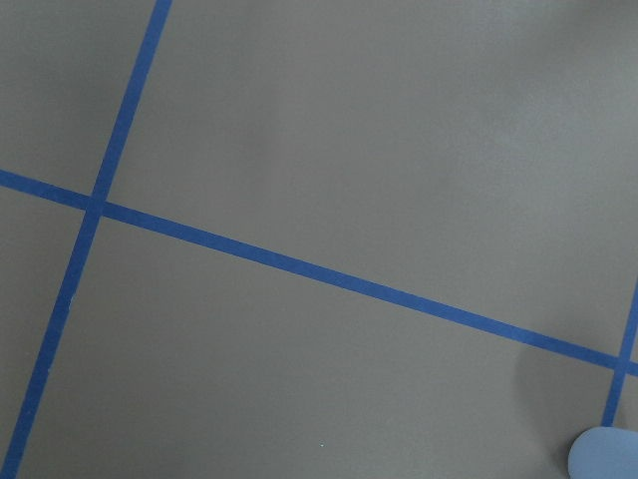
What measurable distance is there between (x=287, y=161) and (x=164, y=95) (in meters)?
0.093

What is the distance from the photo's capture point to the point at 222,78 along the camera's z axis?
0.320 metres

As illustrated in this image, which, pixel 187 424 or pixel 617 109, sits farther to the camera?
pixel 617 109

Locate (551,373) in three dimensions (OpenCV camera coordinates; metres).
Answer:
(0.174, 0.098, 0.346)

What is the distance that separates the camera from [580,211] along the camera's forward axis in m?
0.352

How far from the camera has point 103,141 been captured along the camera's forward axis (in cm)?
30.9

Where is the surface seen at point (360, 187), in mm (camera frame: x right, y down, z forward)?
(29, -39, 330)

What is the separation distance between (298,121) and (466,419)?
24.6cm

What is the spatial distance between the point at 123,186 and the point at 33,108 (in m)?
0.076

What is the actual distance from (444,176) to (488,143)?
4.3 centimetres

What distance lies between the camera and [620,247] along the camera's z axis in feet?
1.166

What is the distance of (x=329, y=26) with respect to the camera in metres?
0.330

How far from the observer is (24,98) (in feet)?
0.993

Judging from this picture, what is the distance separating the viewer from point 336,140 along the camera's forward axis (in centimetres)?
32.9

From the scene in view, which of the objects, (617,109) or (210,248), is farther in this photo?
(617,109)

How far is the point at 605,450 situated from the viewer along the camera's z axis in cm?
31.7

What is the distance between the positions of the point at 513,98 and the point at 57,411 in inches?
15.21

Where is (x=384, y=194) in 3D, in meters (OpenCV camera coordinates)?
(0.046, -0.034, 0.332)

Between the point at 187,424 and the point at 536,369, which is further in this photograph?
the point at 536,369

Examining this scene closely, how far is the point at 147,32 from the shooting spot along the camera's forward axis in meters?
0.314

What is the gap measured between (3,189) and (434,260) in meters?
0.294
